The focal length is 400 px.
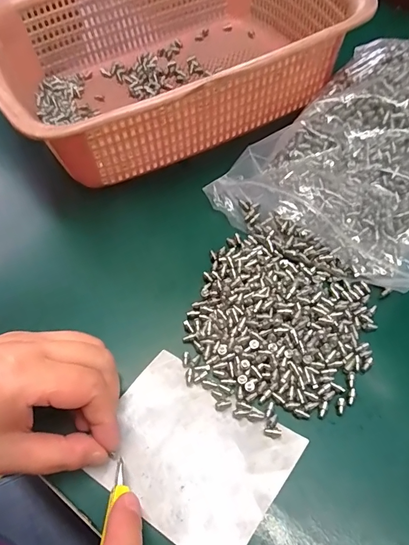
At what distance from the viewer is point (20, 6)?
41.6cm

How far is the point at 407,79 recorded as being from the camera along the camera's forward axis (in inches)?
13.25

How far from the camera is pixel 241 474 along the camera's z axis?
8.02 inches

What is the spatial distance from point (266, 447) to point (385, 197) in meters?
0.208

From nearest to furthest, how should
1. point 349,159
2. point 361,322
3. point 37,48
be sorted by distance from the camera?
point 361,322
point 349,159
point 37,48

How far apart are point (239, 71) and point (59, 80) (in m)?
0.213

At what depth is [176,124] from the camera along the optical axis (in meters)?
0.335

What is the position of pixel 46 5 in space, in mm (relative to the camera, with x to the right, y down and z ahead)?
(-144, -232, 425)

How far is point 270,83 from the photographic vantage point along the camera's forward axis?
1.147ft

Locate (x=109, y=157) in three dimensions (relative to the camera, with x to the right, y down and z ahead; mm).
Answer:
(-73, -82, 331)

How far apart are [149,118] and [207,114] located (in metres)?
0.048

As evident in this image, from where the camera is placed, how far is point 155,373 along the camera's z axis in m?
0.248

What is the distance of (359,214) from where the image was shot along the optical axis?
31.6 cm

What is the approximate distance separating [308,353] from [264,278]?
0.064 m

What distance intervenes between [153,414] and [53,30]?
389mm

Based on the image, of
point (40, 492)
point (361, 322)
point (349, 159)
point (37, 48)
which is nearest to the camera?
point (361, 322)

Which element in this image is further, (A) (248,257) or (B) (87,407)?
(A) (248,257)

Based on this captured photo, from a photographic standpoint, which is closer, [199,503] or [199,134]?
[199,503]

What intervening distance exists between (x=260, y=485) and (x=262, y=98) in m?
0.297

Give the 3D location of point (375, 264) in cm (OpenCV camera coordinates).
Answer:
(12.1, -0.2, 28.8)

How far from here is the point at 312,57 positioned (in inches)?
13.70

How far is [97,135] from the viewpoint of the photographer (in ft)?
1.021

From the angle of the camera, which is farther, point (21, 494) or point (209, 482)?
point (21, 494)
